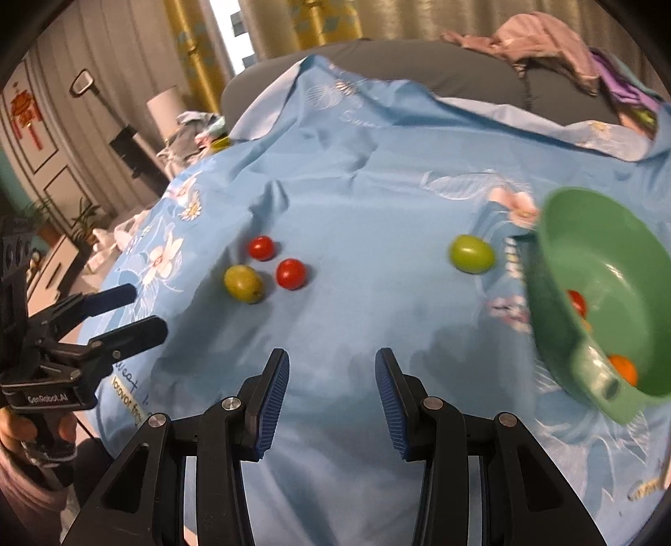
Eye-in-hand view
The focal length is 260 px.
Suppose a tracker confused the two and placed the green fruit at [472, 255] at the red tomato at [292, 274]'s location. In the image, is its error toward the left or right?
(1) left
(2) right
1
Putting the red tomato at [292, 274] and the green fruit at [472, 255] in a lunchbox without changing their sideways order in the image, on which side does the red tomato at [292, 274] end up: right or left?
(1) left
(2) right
1
